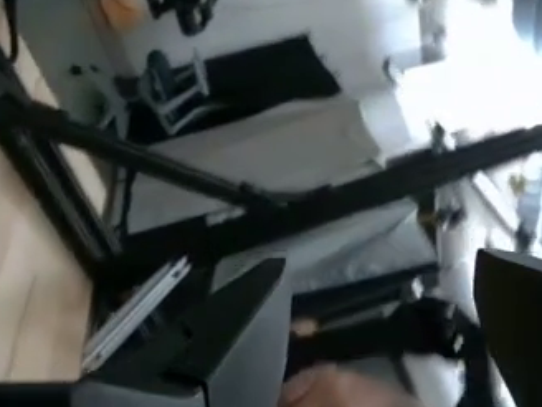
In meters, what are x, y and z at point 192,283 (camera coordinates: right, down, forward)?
(-0.095, 0.099, 0.685)

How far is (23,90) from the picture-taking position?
519 millimetres

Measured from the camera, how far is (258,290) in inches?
3.53

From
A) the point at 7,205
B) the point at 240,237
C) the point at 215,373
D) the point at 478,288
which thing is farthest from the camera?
the point at 240,237

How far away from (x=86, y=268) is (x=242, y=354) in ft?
1.99

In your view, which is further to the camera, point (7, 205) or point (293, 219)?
point (293, 219)

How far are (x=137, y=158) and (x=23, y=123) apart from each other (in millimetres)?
107

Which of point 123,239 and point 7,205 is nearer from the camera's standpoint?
point 7,205

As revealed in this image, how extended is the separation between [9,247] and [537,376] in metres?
0.49

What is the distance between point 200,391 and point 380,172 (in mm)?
623

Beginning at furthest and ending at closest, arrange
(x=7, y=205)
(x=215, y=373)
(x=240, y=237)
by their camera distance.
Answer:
(x=240, y=237), (x=7, y=205), (x=215, y=373)

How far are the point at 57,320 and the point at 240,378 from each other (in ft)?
1.68

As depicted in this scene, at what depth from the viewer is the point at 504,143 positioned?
2.233 ft

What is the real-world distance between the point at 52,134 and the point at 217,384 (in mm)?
520

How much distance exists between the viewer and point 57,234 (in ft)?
1.96

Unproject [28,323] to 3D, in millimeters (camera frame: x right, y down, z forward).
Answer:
(-206, 103, 488)

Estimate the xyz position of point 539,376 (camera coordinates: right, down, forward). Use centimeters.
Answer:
(3.9, 2.5, 7.4)

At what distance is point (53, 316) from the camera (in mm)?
537

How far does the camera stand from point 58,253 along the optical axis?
58.9 cm

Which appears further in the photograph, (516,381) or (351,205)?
(351,205)

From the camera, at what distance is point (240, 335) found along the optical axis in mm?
76

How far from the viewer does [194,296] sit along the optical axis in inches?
27.27

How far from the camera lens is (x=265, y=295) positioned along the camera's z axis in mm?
88
